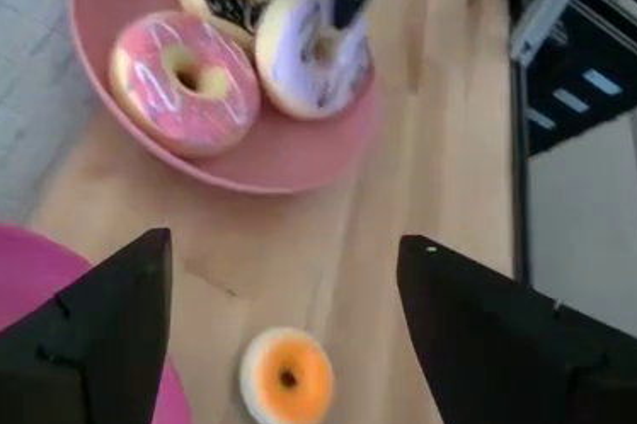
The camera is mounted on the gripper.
my fingertips and the orange mini donut near (285,370), less than 500 mm apart? Answer in JSON.
Answer:
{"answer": true}
What is the forward (approach-axis) distance from the jaw tips to the sprinkled donut near (183,79) in mm? Answer in JSON.
Answer:
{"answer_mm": 203}
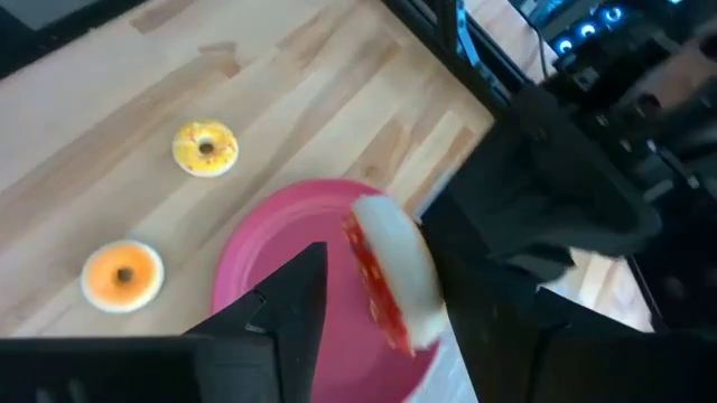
my fingertips and the small orange-and-white toy donut near (205,149), less than 400 mm apart? Answer in JSON.
Answer:
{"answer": true}
What is the forward (approach-axis) distance from the jaw tips to the plate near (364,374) in mm? Answer in JSON.
Answer:
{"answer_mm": 136}
